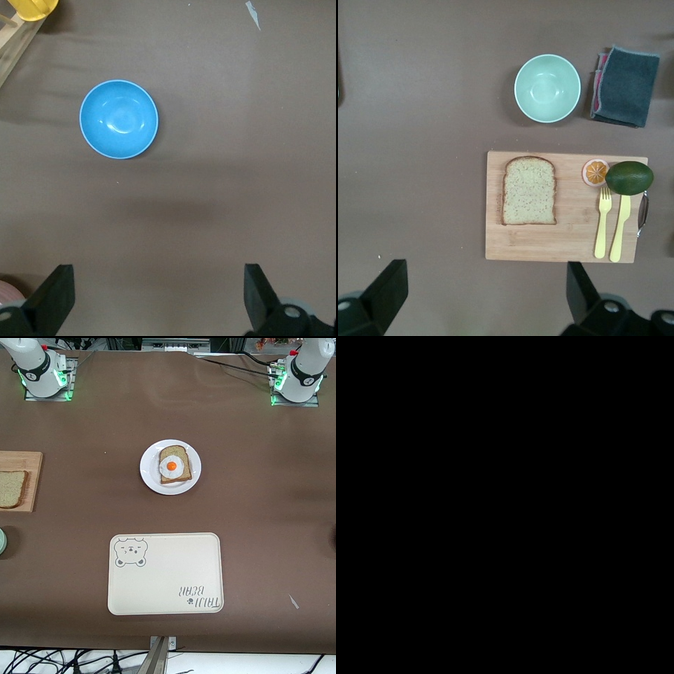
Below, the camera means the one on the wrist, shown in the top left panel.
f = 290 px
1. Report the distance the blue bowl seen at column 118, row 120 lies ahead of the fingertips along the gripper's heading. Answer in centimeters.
The blue bowl seen at column 118, row 120 is 37.5 cm ahead.
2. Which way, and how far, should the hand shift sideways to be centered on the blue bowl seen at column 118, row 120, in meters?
About 0.101 m to the left, I think.
